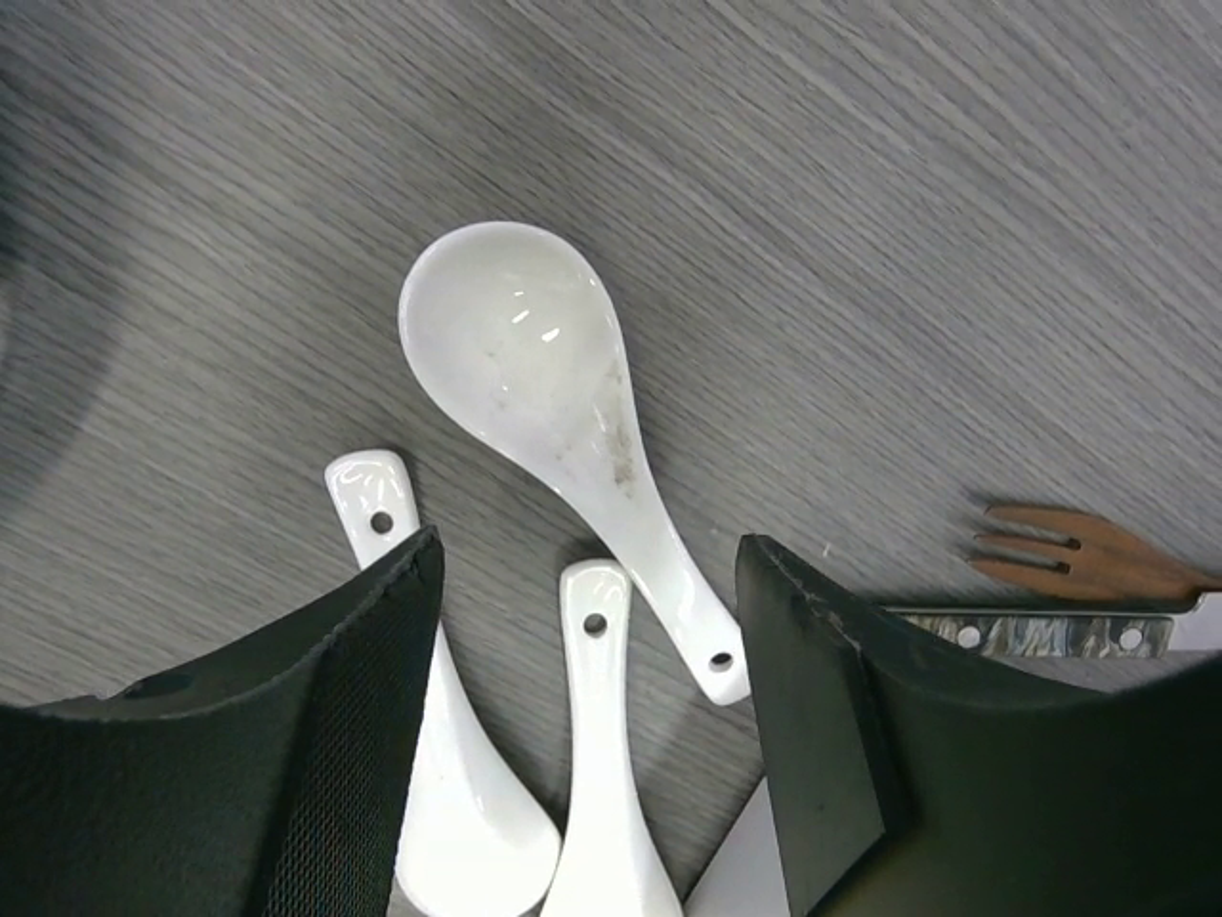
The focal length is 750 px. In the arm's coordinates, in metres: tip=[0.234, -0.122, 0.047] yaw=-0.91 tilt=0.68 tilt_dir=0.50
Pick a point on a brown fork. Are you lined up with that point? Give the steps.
Brown fork: pixel (1104, 564)
Spot straight below the gripper: (580, 515)
Gap right in the image: about 0.141 m
Gap up in the image: about -0.019 m
Image right, in the arm's axes = (cos(yaw), sin(yaw)) = (cos(-0.91), sin(-0.91)) = (0.614, -0.790)
Image up, in the arm's axes = (-sin(yaw), cos(yaw)) = (0.790, 0.614)
Move = gap right * image right + gap up * image up = 0.141 * (0.614, -0.790) + (-0.019) * (0.790, 0.614) = (0.072, -0.123) m
Goal = tip + move = (0.234, -0.122) + (0.072, -0.123) = (0.306, -0.245) m
Length of the move = sqrt(0.072^2 + (-0.123)^2) = 0.143 m
Lined up (within 0.02 m)? 0.143 >= 0.02, so no
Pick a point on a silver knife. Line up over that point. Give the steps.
Silver knife: pixel (1003, 631)
Spot straight below the gripper: (580, 515)
Gap right in the image: about 0.110 m
Gap up in the image: about -0.034 m
Image right, in the arm's axes = (cos(yaw), sin(yaw)) = (cos(-0.91), sin(-0.91)) = (0.614, -0.790)
Image up, in the arm's axes = (-sin(yaw), cos(yaw)) = (0.790, 0.614)
Move = gap right * image right + gap up * image up = 0.110 * (0.614, -0.790) + (-0.034) * (0.790, 0.614) = (0.041, -0.108) m
Goal = tip + move = (0.234, -0.122) + (0.041, -0.108) = (0.275, -0.230) m
Length of the move = sqrt(0.041^2 + (-0.108)^2) = 0.116 m
Already lined up (within 0.02 m)? 0.116 >= 0.02, so no
